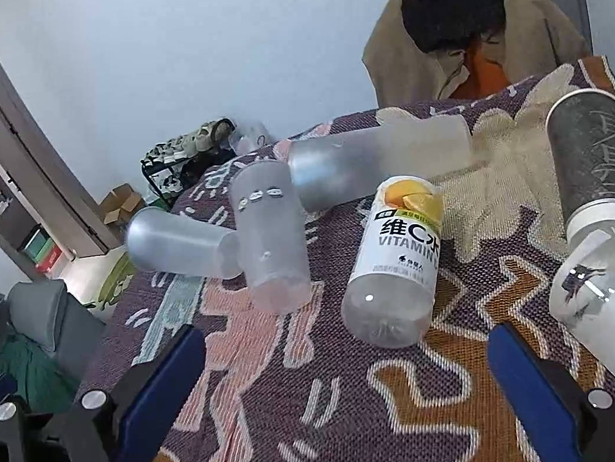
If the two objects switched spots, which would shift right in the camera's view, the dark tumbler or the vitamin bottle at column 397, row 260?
the vitamin bottle
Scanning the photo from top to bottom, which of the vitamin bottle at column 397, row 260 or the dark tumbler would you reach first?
the dark tumbler
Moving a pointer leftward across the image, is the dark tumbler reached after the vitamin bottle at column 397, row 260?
no
